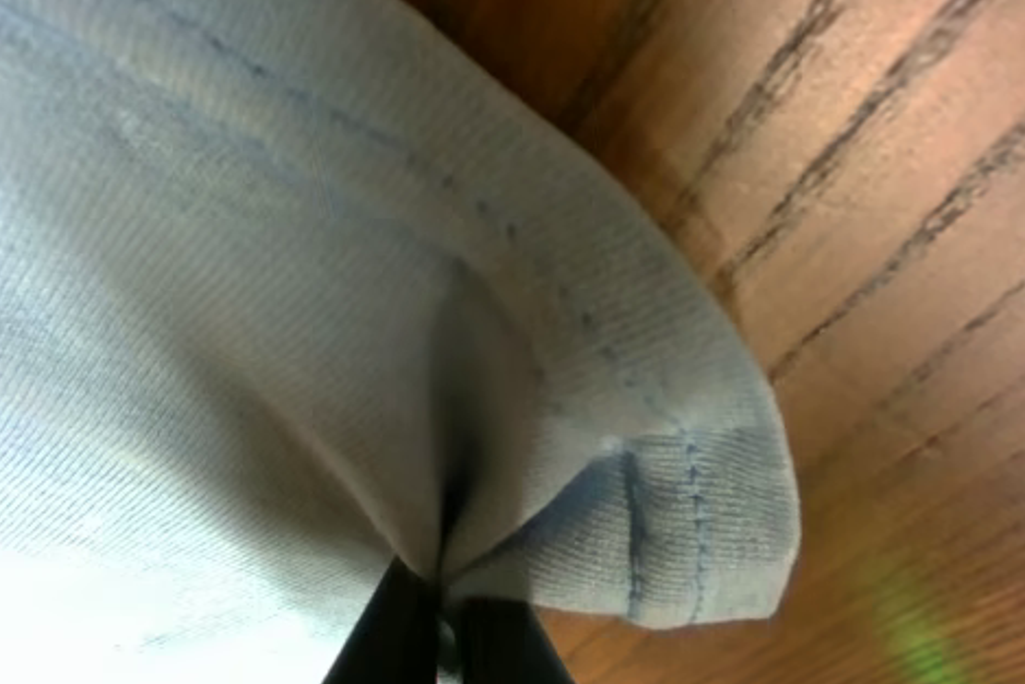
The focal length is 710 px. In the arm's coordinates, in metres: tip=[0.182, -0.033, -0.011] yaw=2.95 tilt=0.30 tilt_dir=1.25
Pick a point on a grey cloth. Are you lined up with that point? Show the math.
Grey cloth: at (197, 267)
Spot straight below the gripper: (445, 566)
Offset right in the picture ≈ -0.023 m
Offset up in the picture ≈ 0.050 m
Picture right, in the arm's axes = (cos(yaw), sin(yaw)) = (cos(2.95), sin(2.95)) = (-0.982, 0.190)
Picture up, in the arm's axes = (-sin(yaw), cos(yaw)) = (-0.190, -0.982)
Move = offset right * picture right + offset up * picture up = -0.023 * (-0.982, 0.190) + 0.050 * (-0.190, -0.982) = (0.013, -0.053) m
Target = tip + move = (0.182, -0.033) + (0.013, -0.053) = (0.195, -0.086) m
Length of the move = sqrt(0.013^2 + (-0.053)^2) = 0.055 m
Lined up (within 0.02 m)? 0.055 >= 0.02, so no
